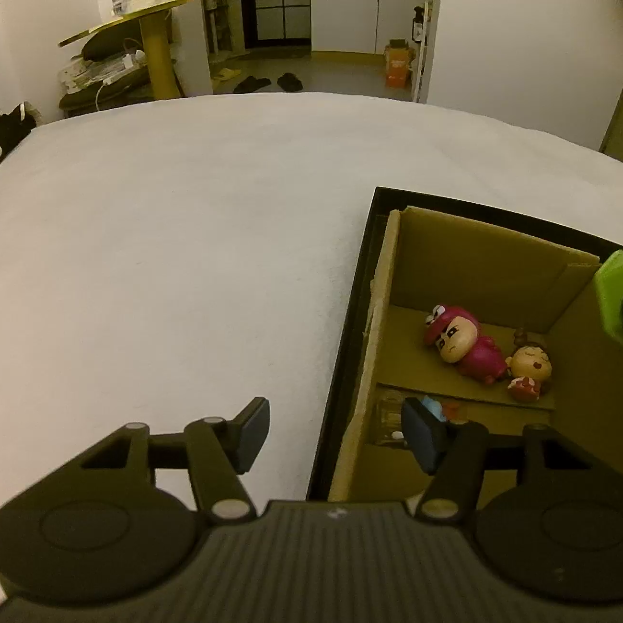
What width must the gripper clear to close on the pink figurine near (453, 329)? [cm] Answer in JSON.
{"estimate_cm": 3.0}
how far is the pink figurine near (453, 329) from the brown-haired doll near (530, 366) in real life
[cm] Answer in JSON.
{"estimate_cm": 6.0}
